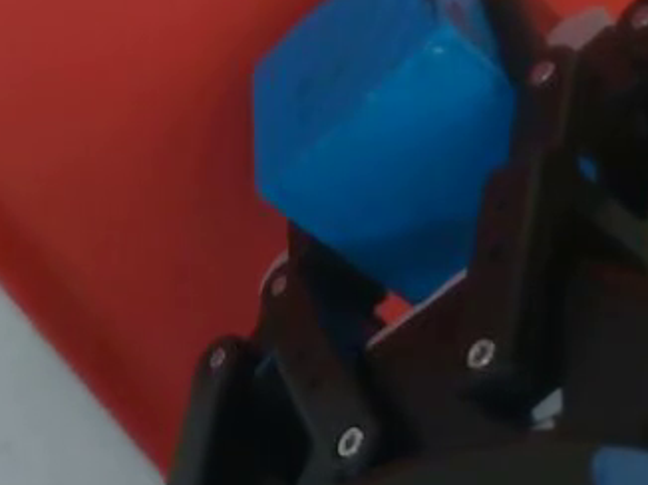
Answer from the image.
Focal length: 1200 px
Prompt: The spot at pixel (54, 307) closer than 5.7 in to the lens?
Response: No

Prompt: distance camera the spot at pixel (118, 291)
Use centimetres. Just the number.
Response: 33.1

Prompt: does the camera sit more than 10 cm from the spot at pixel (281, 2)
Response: Yes

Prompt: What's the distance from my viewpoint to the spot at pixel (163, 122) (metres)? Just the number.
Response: 0.302

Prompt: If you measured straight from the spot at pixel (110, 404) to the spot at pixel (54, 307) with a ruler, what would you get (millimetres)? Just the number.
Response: 35

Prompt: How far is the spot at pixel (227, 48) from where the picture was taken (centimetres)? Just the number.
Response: 29.3

